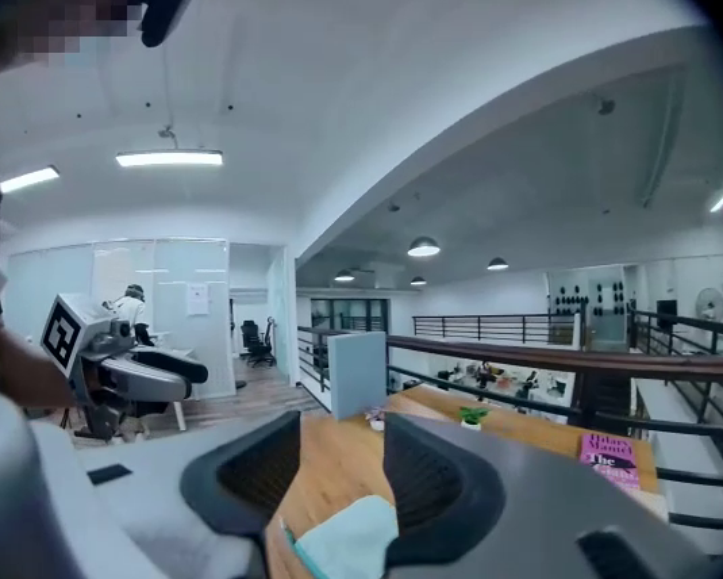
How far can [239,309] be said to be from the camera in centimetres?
474.1

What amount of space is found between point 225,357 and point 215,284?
1.044 meters

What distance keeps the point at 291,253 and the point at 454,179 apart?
9.488 feet

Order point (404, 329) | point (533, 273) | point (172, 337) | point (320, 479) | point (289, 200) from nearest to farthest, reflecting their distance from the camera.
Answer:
point (320, 479) < point (172, 337) < point (289, 200) < point (533, 273) < point (404, 329)

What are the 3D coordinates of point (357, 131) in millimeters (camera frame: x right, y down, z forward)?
(-17, -1494, 1710)

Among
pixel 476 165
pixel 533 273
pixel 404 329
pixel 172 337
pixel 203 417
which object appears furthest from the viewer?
pixel 404 329

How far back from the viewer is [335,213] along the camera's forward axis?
203.9 centimetres

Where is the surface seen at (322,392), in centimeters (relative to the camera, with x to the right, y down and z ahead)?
(-50.9, 136.5, 245.6)

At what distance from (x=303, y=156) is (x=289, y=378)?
3362mm

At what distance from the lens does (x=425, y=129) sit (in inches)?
41.90

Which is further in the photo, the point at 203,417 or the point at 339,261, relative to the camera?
the point at 339,261

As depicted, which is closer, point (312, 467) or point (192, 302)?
point (312, 467)

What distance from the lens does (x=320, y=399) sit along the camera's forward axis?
2305 millimetres

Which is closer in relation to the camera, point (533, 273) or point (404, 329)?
point (533, 273)

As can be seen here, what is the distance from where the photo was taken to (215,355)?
2337 mm

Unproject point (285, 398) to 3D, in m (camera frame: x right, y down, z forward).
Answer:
(-1.022, 1.473, 2.427)

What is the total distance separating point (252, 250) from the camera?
184.80 inches

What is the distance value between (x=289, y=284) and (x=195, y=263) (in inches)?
55.95

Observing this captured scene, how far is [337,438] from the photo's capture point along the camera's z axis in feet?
1.797

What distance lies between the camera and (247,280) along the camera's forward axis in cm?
475.3

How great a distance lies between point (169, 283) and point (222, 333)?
1011 millimetres

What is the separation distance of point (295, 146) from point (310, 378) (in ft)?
11.239

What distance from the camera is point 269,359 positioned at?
435.0 cm
